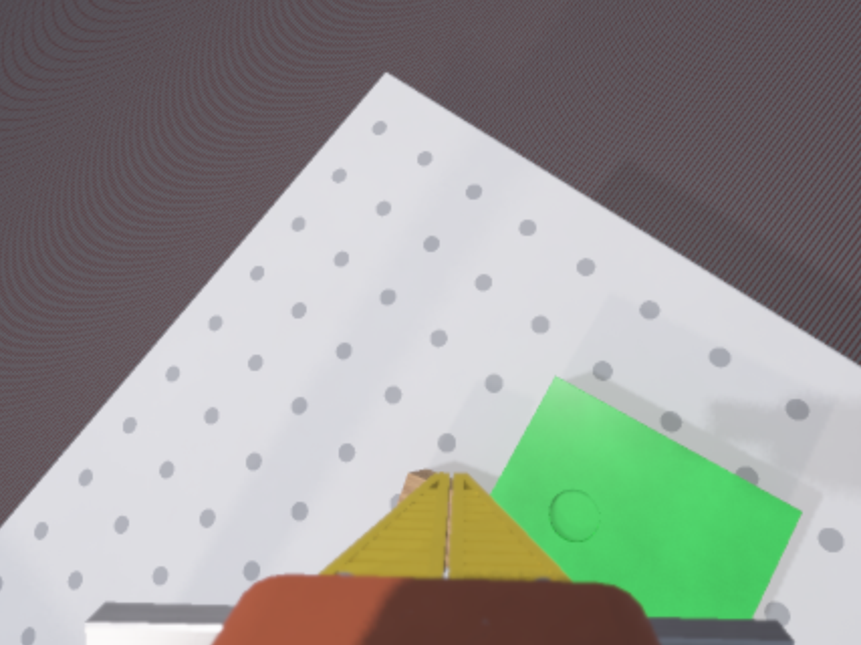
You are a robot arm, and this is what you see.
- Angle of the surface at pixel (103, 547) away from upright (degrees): 90
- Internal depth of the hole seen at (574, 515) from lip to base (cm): 0.5
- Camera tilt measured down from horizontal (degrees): 70
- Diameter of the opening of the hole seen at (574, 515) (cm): 2.9
